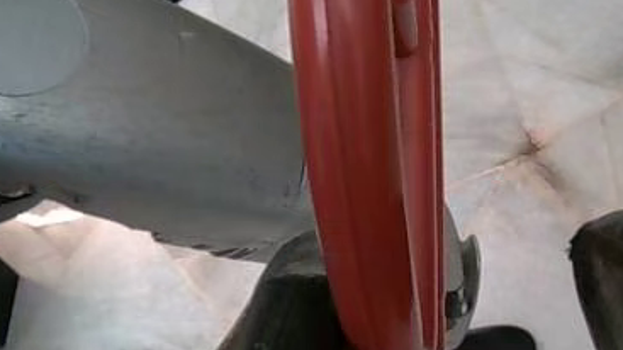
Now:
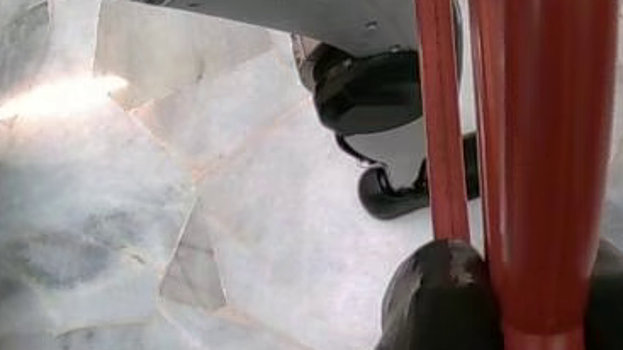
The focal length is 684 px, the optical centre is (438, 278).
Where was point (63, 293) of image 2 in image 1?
out of view
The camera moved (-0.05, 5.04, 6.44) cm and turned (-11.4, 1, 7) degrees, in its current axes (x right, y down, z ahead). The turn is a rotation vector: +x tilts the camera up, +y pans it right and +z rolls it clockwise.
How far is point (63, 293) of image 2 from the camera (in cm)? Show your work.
Match in image 1: out of view, so can't triangulate
Depth ≈ 92.1 cm
